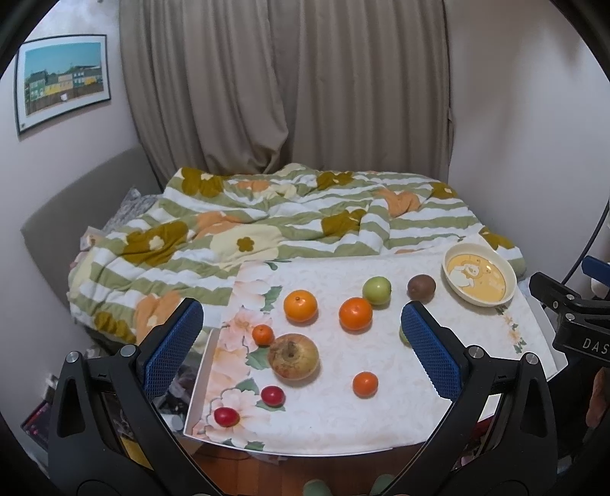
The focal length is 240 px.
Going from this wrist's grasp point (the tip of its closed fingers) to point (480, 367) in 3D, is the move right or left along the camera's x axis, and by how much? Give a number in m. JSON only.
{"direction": "right", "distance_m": 0.062}

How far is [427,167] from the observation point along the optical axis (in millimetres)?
1511

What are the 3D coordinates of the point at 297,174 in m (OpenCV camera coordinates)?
(-0.035, -0.345, 1.353)

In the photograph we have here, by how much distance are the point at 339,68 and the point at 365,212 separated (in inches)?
36.64

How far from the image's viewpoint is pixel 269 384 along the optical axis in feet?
0.994

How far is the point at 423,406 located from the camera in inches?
9.40

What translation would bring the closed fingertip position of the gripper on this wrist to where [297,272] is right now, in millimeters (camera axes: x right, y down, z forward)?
(-13, 49, 377)

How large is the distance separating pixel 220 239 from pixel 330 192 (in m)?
0.617

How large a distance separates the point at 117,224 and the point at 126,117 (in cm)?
84.4

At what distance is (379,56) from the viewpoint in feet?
3.571

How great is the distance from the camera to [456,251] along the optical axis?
48.2cm

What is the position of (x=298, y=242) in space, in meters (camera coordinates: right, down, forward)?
(-0.019, 0.033, 0.895)

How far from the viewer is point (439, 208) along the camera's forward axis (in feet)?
3.308

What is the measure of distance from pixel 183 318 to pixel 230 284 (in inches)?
27.33

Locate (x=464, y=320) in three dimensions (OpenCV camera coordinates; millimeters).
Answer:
(306, 165, 349)

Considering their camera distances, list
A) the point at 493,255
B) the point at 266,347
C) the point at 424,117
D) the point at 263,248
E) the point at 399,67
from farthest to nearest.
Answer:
the point at 424,117
the point at 399,67
the point at 263,248
the point at 493,255
the point at 266,347

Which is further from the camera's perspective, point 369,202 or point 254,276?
point 369,202

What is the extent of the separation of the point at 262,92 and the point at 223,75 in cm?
27.8

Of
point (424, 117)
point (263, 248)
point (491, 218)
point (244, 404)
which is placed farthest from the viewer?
point (424, 117)

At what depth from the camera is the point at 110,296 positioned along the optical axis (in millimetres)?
655

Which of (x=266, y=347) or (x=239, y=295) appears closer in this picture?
(x=266, y=347)

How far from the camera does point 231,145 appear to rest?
4.431 feet

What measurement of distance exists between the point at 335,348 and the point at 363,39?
5.010 ft

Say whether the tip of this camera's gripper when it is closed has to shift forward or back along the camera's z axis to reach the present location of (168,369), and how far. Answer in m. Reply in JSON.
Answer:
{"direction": "back", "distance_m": 0.060}

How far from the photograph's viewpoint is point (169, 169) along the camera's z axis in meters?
1.462

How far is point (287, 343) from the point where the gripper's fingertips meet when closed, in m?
0.211
